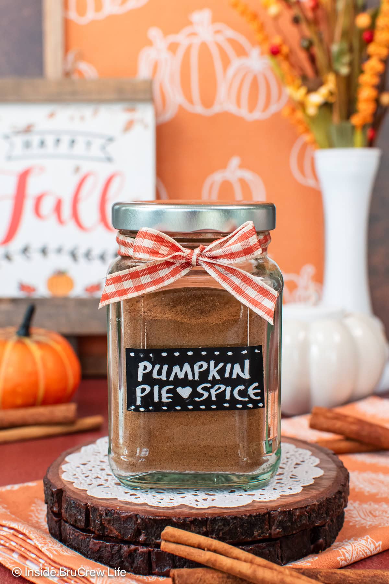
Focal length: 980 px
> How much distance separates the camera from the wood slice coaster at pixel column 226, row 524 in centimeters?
36.5
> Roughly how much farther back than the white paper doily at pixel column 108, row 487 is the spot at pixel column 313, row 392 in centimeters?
19.0
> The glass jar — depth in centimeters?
38.4
